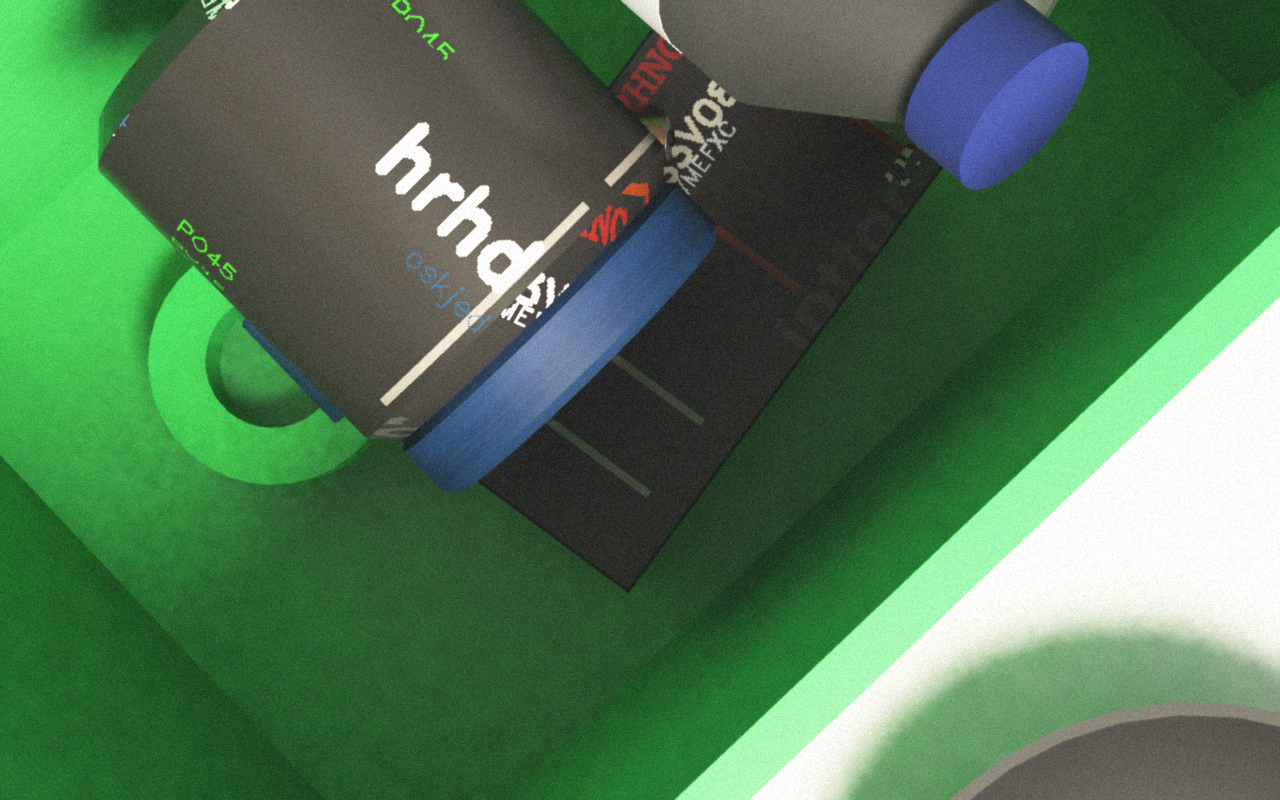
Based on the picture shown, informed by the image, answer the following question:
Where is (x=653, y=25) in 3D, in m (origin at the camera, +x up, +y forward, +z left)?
(0.067, 0.393, -0.002)

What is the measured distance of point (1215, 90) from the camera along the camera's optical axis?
0.545 metres

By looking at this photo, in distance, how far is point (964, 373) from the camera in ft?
1.707

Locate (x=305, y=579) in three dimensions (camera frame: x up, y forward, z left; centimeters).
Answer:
(-4.4, 54.4, 8.3)

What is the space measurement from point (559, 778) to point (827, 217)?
0.444ft

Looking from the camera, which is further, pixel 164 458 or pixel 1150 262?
pixel 164 458

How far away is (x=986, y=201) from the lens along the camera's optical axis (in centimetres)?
54.5

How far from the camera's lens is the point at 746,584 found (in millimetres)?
511

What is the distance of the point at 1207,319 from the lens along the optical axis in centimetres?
32.8

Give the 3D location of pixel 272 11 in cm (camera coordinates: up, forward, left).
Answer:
(6.8, 38.4, 6.4)

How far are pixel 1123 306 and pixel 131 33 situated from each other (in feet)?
0.754

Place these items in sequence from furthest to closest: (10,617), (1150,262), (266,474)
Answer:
1. (266,474)
2. (10,617)
3. (1150,262)

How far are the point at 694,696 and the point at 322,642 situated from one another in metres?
0.159

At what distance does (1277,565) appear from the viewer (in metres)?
0.547

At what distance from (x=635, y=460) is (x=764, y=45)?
0.413 ft

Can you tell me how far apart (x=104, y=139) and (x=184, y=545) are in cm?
16.4

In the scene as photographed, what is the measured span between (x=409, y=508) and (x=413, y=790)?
0.229 feet

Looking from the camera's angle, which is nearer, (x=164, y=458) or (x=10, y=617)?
(x=10, y=617)

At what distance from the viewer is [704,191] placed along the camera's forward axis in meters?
0.472

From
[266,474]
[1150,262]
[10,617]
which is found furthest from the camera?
[266,474]

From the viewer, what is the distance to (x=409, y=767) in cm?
54.4

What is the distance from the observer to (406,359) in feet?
1.301
